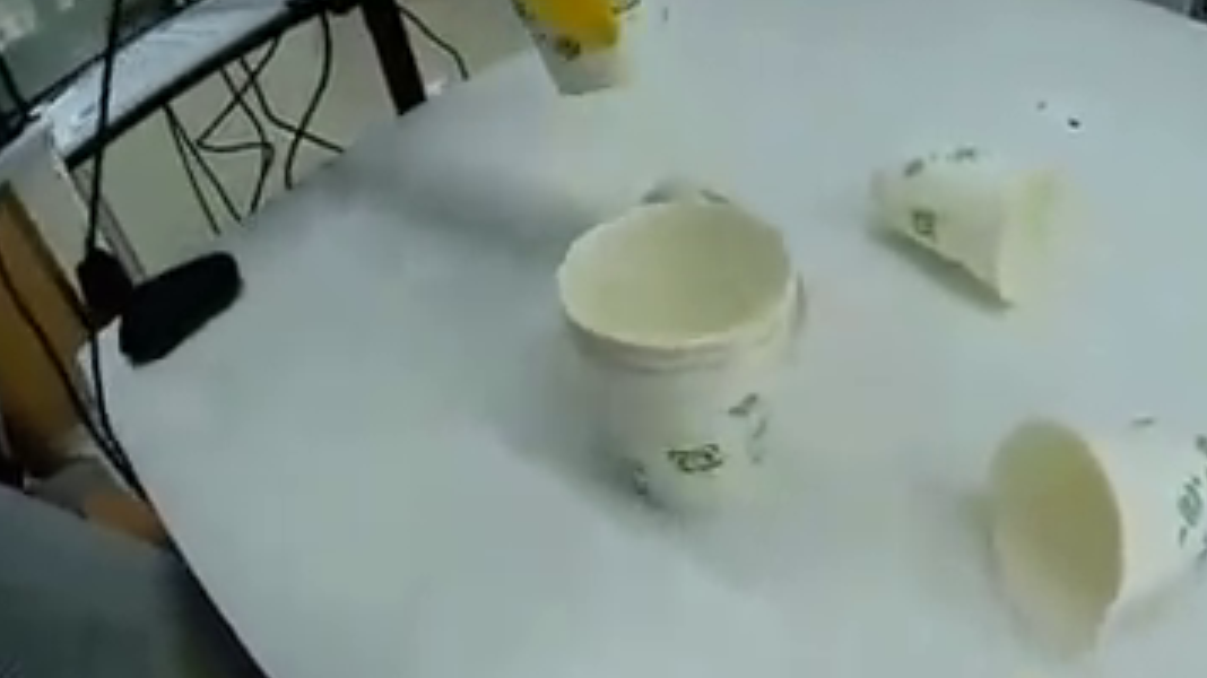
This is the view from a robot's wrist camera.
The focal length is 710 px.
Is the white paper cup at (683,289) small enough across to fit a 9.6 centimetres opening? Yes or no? Yes.
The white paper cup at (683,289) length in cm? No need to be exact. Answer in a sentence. I make the white paper cup at (683,289) about 11 centimetres.
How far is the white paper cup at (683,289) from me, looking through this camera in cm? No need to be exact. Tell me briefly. Estimated at 22 centimetres.
